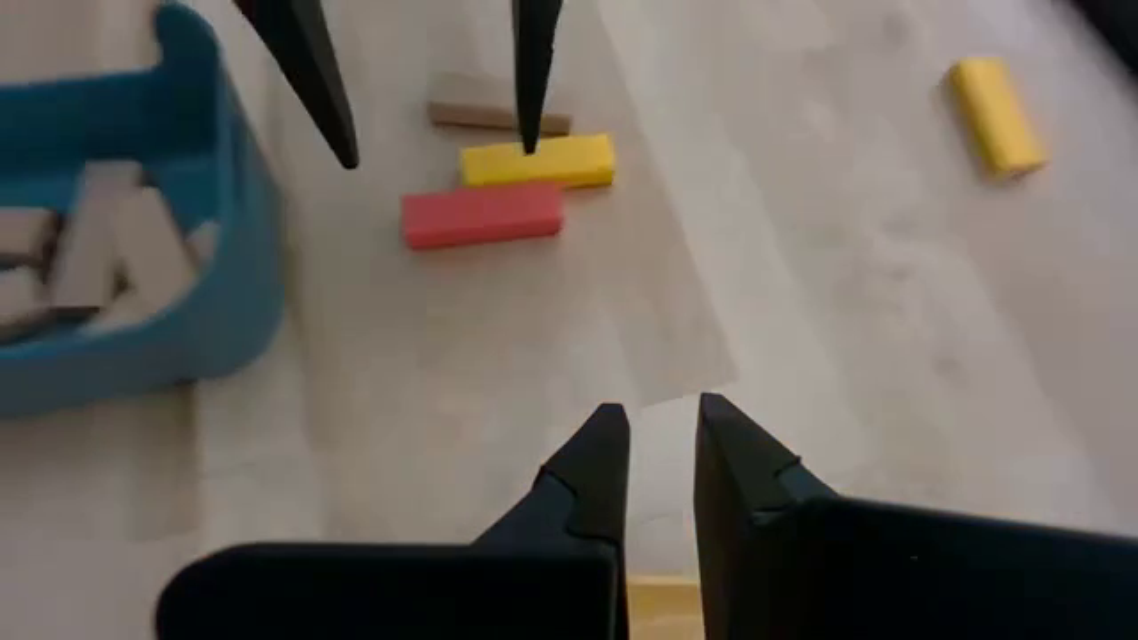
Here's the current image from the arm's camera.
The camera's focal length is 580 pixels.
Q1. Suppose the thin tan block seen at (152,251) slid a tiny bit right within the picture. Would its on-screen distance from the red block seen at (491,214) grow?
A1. No.

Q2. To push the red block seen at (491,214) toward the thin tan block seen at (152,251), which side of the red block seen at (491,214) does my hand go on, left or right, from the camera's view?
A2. Right.

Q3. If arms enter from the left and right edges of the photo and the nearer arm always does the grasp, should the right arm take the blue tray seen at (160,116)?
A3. No.

